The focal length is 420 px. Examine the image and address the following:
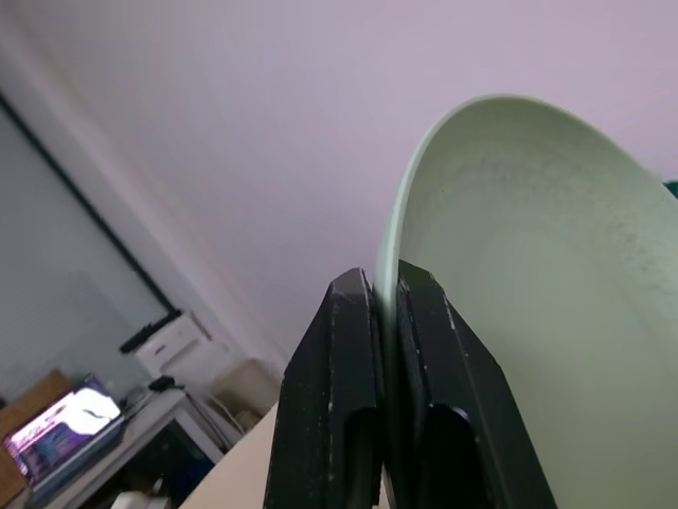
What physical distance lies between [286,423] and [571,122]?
159 millimetres

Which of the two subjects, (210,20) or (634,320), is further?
(210,20)

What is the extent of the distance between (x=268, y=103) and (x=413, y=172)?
2.801 ft

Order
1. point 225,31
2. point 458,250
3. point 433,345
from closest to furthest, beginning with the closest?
point 433,345 → point 458,250 → point 225,31

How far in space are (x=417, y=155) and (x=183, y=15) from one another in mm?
983

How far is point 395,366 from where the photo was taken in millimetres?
71

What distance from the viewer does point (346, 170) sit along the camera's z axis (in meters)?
0.85

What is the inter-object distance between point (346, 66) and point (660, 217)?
664mm

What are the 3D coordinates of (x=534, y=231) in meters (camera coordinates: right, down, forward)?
(0.080, -0.009, 0.167)

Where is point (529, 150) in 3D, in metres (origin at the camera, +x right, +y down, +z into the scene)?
(0.075, -0.040, 0.159)

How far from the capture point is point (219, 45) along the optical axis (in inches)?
34.30

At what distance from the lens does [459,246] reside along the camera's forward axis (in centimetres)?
13.9

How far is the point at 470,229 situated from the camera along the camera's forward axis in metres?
0.14

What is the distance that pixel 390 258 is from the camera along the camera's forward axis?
83mm

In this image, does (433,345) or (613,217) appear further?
(613,217)

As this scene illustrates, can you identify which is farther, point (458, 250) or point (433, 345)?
point (458, 250)

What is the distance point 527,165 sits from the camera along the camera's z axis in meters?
0.16

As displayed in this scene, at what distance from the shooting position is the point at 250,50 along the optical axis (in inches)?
32.77

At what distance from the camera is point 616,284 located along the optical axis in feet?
0.60

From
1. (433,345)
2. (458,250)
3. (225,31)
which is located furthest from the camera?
(225,31)

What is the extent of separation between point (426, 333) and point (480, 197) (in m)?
0.10

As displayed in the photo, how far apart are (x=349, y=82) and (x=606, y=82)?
0.41 metres

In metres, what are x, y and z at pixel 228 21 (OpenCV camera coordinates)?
(-0.212, -0.464, 0.826)
